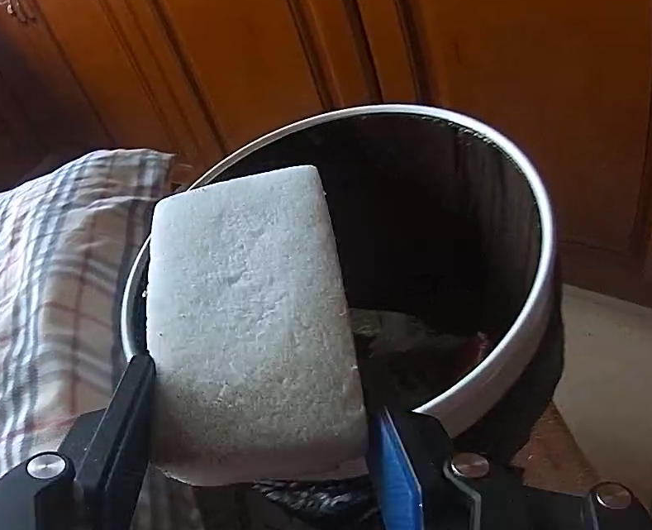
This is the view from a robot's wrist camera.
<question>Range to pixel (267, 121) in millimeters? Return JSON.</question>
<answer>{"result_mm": 832}</answer>
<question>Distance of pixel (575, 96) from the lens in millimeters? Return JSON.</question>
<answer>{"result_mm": 498}</answer>
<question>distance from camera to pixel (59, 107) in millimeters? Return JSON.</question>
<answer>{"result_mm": 1265}</answer>
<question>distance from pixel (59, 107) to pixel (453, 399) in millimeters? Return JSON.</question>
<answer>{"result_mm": 1451}</answer>
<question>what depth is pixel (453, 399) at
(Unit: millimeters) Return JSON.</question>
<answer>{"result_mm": 153}</answer>
